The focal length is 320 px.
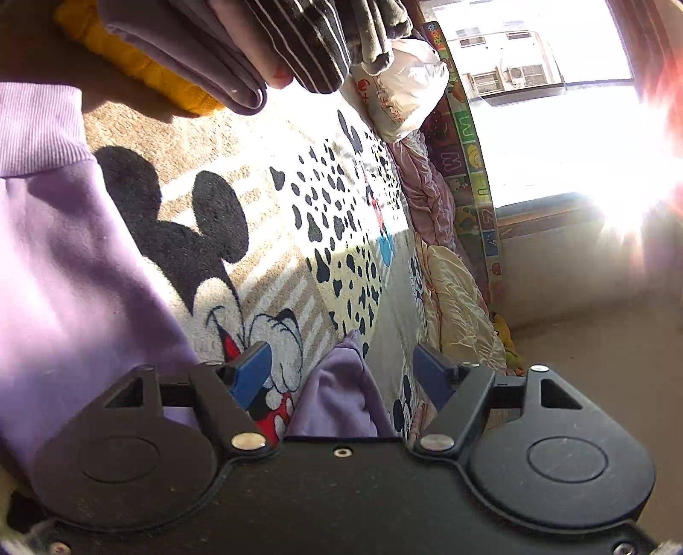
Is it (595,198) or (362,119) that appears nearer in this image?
(362,119)

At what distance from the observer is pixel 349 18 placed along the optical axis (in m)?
0.185

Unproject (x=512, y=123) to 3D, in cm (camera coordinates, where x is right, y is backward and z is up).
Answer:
(100.2, -152.9, 89.4)

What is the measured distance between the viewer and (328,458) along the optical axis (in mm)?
59

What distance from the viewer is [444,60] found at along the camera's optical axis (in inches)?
53.16

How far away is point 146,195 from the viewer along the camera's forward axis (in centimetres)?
18.2

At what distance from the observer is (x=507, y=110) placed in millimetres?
1499

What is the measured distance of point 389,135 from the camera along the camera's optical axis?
1026mm

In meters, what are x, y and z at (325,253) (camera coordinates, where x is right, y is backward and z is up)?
(-0.024, -0.439, 0.029)

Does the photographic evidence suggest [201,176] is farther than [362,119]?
No

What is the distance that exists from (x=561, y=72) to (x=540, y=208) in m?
0.898

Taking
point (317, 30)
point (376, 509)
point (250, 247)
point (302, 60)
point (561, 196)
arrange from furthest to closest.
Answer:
point (561, 196) → point (250, 247) → point (302, 60) → point (317, 30) → point (376, 509)

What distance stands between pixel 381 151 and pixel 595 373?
178.1 centimetres

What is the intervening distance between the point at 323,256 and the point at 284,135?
0.174m

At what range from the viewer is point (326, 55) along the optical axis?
187 millimetres

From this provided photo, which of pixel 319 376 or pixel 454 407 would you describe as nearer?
pixel 454 407

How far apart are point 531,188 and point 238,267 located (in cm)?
198.5

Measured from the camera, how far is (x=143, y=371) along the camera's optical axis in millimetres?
85

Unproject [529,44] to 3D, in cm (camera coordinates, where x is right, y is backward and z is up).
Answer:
(108.2, -124.1, 133.8)

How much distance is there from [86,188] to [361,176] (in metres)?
0.646

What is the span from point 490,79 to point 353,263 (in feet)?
5.387

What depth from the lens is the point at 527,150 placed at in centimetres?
158.5

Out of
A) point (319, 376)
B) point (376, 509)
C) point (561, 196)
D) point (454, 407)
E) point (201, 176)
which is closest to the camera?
point (376, 509)
